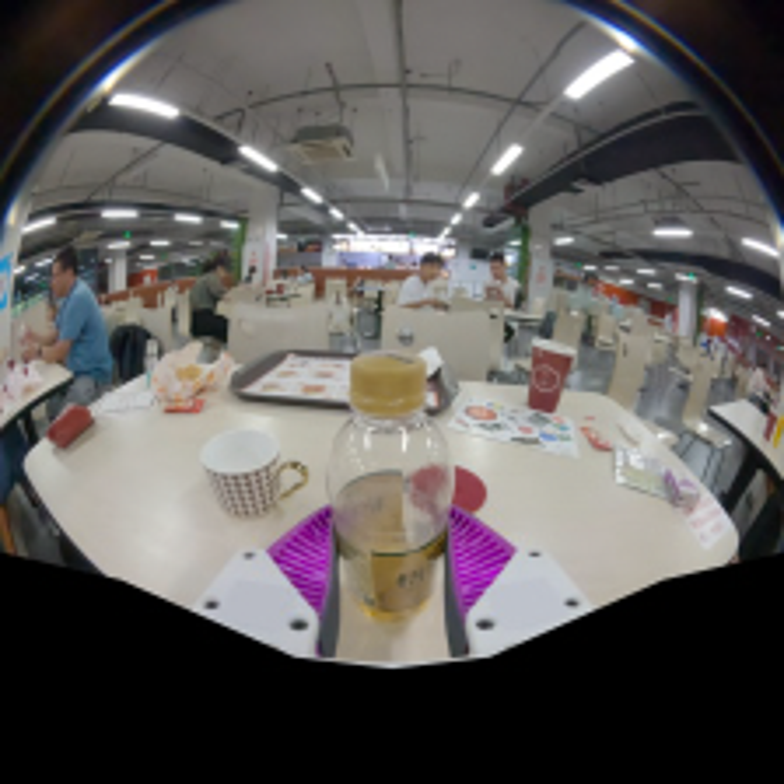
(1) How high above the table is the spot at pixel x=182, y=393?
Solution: 0.6 in
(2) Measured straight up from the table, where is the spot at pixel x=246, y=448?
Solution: 1.6 in
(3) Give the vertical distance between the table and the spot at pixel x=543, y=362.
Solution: 3.7 in
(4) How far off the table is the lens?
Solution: 8.4 in
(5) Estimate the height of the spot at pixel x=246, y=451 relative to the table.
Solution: 1.5 in
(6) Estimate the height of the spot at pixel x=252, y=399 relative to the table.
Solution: 0.0 in
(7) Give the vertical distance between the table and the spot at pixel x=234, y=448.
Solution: 1.7 in
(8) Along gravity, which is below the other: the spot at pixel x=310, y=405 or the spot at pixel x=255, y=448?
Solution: the spot at pixel x=310, y=405
